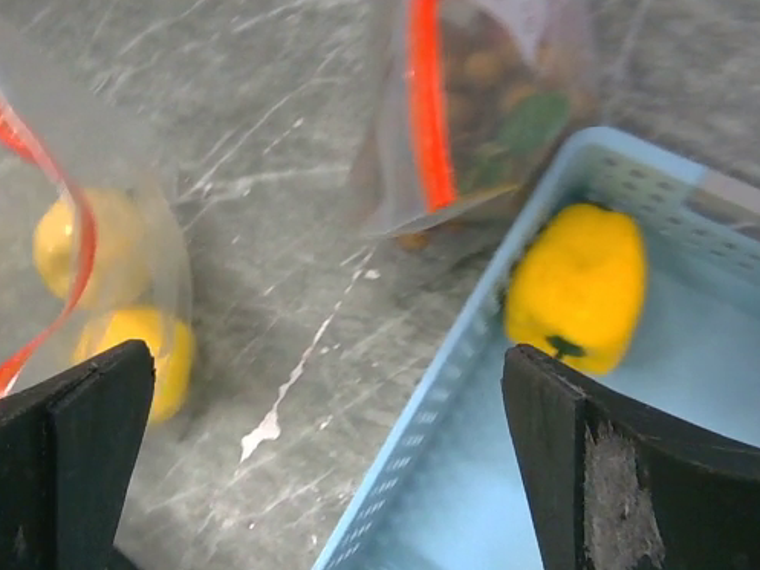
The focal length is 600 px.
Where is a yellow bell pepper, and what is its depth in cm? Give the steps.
Location: (574, 300)
Endpoints: (523, 259), (640, 308)
Size in pixels = √((640 - 523)² + (308 - 259)²) = 127 px
True size ≈ 6.3 cm
Distance = focal length × true size / size in pixels = 600 × 6.3 / 127 = 29.8 cm
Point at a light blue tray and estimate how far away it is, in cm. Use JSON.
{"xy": [427, 567], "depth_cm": 36.0}
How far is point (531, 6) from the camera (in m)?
0.259
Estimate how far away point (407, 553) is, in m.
0.365
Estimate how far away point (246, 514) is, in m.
0.396
